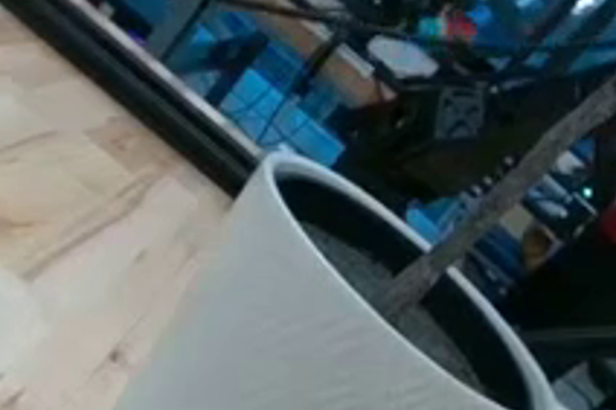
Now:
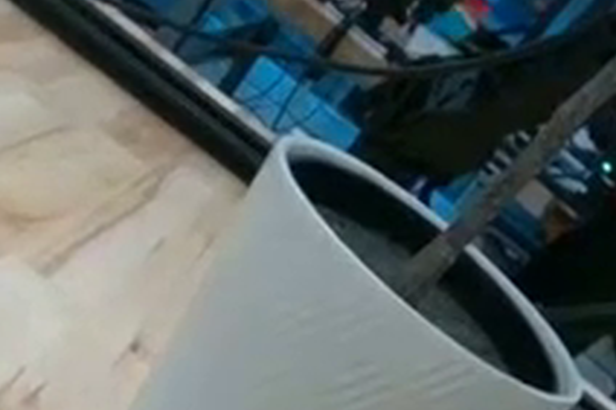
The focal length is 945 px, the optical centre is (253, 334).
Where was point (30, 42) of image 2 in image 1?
[20, 46]
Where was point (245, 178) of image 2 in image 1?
[231, 192]
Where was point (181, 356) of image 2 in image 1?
[161, 367]
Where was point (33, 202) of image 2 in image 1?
[17, 207]
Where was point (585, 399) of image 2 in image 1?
out of view
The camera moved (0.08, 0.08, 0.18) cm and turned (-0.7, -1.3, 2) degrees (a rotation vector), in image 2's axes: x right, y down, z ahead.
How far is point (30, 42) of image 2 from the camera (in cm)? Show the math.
In image 1: (20, 46)
Lens distortion: small
With the camera's turn undone = (20, 46) rotated by (0.7, 1.3, -2) degrees = (32, 43)
Parallax in x = 32 - 30 = 2 px, too small to triangulate
Estimated depth ≈ 67.4 cm
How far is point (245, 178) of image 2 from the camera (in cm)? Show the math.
In image 1: (231, 192)
Lens distortion: small
With the camera's turn undone = (231, 192) rotated by (0.7, 1.3, -2) degrees = (247, 181)
Parallax in y = 181 - 178 = 3 px, too small to triangulate
Estimated depth ≈ 74.7 cm
